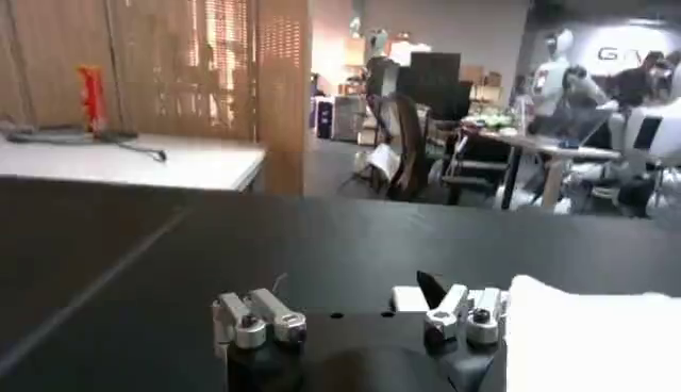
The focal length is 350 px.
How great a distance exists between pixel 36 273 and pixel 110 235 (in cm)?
9.9

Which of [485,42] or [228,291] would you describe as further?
[485,42]

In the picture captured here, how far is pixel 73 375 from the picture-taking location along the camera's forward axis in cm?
24.9

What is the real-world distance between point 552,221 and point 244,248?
20.46 inches

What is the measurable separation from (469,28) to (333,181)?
12.823 feet

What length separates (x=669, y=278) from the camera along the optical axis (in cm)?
43.8

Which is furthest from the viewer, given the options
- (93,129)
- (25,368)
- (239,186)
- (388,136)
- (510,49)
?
(510,49)

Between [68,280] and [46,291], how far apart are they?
2.0cm

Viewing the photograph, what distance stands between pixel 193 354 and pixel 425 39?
6.510 metres

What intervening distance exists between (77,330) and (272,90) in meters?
1.042

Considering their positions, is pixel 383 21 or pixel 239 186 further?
pixel 383 21

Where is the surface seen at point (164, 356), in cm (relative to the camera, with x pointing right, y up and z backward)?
(-13.5, -12.4, -27.1)

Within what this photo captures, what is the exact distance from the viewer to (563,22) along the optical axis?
5.461 metres

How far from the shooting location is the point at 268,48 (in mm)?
1212

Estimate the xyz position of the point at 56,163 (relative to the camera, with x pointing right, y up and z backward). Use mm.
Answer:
(-658, 77, -816)

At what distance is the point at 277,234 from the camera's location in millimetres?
495

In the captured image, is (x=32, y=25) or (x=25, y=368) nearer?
(x=25, y=368)

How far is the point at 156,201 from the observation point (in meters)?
0.587

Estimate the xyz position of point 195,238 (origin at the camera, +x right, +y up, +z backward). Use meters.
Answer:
(-0.190, -0.056, -0.468)

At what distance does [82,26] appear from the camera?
1294mm

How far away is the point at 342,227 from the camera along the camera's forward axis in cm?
53.3

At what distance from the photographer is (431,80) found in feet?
7.931

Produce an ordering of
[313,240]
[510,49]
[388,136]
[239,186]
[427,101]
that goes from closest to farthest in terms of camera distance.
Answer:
[313,240], [239,186], [427,101], [388,136], [510,49]
